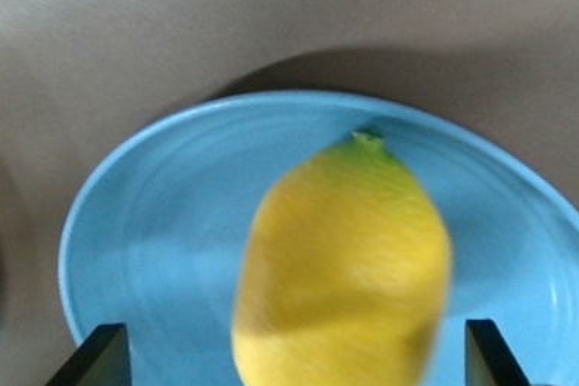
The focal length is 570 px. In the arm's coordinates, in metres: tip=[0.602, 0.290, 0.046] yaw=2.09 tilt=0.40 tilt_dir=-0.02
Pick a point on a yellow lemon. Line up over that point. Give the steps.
Yellow lemon: at (342, 282)
Where the gripper would land: (299, 329)
Offset right in the image ≈ 0.013 m
Offset up in the image ≈ 0.020 m
Image right, in the arm's axes = (cos(yaw), sin(yaw)) = (cos(2.09), sin(2.09)) = (-0.496, 0.868)
Image up, in the arm's axes = (-sin(yaw), cos(yaw)) = (-0.868, -0.496)
Move = offset right * image right + offset up * image up = 0.013 * (-0.496, 0.868) + 0.020 * (-0.868, -0.496) = (-0.024, 0.001) m
Goal = tip + move = (0.602, 0.290) + (-0.024, 0.001) = (0.578, 0.291) m
Distance to move = sqrt((-0.024)^2 + 0.001^2) = 0.024 m
Lined up already (within 0.02 m)? 0.024 >= 0.02, so no
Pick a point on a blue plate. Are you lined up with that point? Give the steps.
Blue plate: at (140, 236)
Where the gripper would land: (299, 329)
Offset right in the image ≈ -0.075 m
Offset up in the image ≈ -0.010 m (measured parallel to the ground, though from here the point appears above the landing spot)
Image right, in the arm's axes = (cos(yaw), sin(yaw)) = (cos(2.09), sin(2.09)) = (-0.496, 0.868)
Image up, in the arm's axes = (-sin(yaw), cos(yaw)) = (-0.868, -0.496)
Move = offset right * image right + offset up * image up = -0.075 * (-0.496, 0.868) + (-0.010) * (-0.868, -0.496) = (0.046, -0.060) m
Goal = tip + move = (0.602, 0.290) + (0.046, -0.060) = (0.648, 0.230) m
Distance to move = sqrt(0.046^2 + (-0.060)^2) = 0.076 m
Lined up (within 0.02 m)? 0.076 >= 0.02, so no
